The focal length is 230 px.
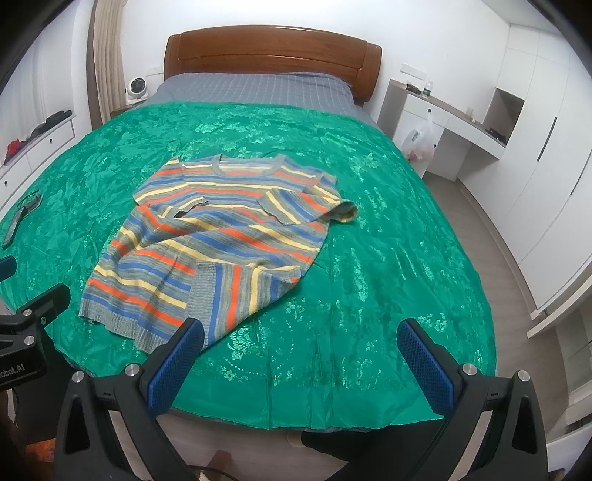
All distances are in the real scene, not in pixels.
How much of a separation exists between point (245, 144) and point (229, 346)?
1.769 ft

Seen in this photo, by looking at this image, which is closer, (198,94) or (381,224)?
(381,224)

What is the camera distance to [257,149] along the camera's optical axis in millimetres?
561

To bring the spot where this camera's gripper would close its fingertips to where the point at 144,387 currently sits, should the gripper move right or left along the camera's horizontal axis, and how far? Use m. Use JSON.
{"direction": "left", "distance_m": 0.055}

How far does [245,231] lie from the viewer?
1.057ft

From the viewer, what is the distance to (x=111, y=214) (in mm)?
328

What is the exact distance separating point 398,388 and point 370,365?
53 mm

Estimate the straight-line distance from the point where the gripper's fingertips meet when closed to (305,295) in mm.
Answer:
167

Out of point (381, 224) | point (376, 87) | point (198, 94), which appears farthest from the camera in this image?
point (376, 87)

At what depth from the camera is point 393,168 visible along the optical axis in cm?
59.2

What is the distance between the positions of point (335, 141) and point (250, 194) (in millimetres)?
416

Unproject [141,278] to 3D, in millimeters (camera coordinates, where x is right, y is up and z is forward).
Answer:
(-202, -31, 241)

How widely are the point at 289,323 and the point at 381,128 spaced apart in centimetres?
183.4

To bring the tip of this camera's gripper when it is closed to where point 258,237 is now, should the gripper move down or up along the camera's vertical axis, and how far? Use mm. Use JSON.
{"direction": "up", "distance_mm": 61}

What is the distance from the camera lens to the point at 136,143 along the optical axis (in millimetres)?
541

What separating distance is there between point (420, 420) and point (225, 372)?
25.6cm

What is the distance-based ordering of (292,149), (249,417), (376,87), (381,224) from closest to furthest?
1. (249,417)
2. (381,224)
3. (292,149)
4. (376,87)

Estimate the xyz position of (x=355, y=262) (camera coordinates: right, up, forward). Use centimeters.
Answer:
(8.5, -1.3, 34.9)

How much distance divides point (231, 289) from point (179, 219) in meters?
0.144

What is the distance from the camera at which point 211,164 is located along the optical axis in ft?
1.556

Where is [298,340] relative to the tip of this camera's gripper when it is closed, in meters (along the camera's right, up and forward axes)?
(-0.004, -0.065, 0.129)

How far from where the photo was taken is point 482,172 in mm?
1577

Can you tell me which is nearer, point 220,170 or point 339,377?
point 339,377

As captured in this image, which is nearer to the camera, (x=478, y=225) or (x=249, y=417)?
(x=249, y=417)

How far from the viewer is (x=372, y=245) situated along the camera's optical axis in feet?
1.249

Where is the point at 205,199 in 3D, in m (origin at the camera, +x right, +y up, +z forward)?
(-0.168, 0.098, 0.377)

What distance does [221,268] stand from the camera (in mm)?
277
